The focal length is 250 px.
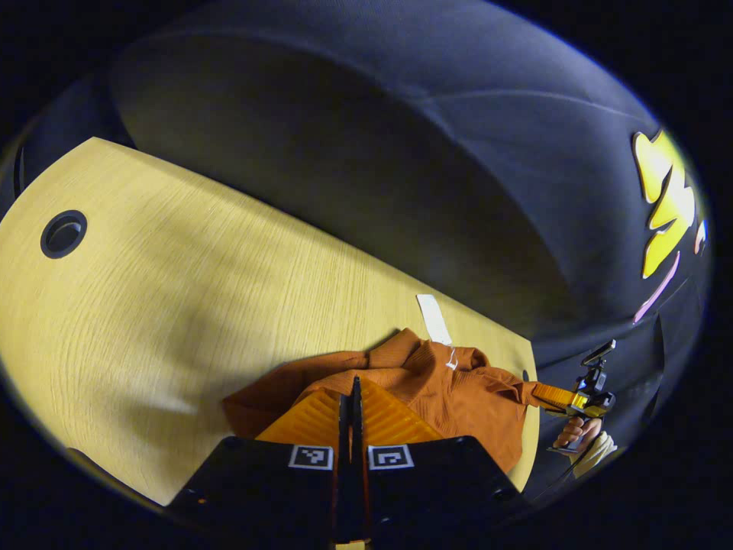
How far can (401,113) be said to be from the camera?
119 mm

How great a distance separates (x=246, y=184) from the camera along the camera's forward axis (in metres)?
0.202

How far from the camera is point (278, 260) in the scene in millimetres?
211

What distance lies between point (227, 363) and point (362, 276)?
17.0 centimetres

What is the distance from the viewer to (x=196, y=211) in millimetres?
176

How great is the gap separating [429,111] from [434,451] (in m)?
0.188

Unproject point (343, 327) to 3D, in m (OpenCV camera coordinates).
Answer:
(-0.021, 0.054, 0.218)

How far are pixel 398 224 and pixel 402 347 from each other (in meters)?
0.133

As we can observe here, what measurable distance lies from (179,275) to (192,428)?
127 mm

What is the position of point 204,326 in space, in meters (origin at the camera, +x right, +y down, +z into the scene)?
(-0.115, 0.041, 0.142)

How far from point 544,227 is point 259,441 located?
27.2 centimetres

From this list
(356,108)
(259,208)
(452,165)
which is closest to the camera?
(356,108)

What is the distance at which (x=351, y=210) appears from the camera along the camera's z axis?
22.1cm

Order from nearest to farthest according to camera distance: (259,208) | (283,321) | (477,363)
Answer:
1. (283,321)
2. (259,208)
3. (477,363)

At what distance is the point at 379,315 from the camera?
0.253 metres

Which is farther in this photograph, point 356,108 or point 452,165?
point 452,165

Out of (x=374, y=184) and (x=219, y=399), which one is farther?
(x=374, y=184)

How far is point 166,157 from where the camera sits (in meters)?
0.163

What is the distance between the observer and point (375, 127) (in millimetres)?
133

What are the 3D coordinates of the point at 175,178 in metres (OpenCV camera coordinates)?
(-0.191, -0.114, 0.172)

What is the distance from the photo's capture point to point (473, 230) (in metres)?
0.216

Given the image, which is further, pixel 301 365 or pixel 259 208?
pixel 259 208

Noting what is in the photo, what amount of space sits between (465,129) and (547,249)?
0.181m
